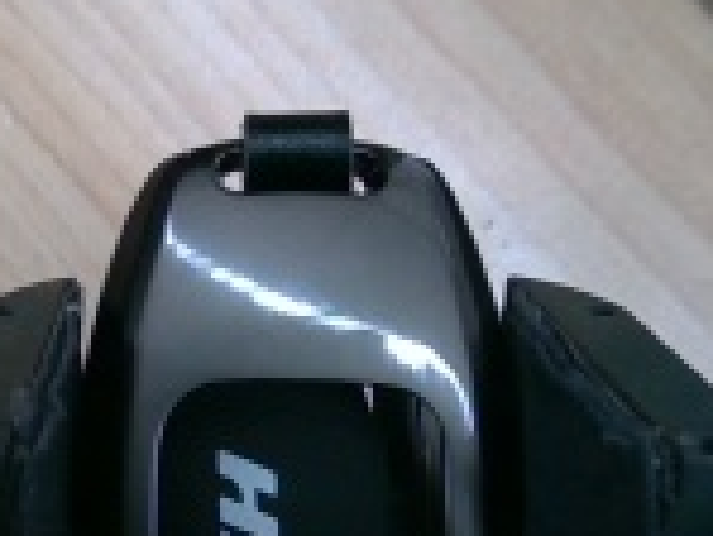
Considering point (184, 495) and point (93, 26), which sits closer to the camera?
point (184, 495)

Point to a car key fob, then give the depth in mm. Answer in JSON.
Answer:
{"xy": [294, 495], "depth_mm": 82}

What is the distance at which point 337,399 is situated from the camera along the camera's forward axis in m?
0.084

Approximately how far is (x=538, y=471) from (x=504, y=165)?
10.2cm

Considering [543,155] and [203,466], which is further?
[543,155]

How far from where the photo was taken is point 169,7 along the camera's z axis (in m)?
0.186

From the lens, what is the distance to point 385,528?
0.082 m

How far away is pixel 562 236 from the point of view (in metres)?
0.180

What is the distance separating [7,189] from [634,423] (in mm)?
134

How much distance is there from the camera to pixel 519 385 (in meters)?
0.091

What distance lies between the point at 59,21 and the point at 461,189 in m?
0.078

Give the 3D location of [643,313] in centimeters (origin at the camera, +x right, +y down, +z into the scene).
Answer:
(4.6, 0.8, 17.8)

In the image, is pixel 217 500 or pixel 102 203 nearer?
pixel 217 500

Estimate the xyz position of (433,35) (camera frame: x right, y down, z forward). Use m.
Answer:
(0.013, -0.040, 0.187)

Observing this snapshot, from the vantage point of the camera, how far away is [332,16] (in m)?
0.187

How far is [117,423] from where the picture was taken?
8.3 cm

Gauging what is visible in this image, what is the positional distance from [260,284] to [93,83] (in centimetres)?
10.9

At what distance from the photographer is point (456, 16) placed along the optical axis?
0.617 ft
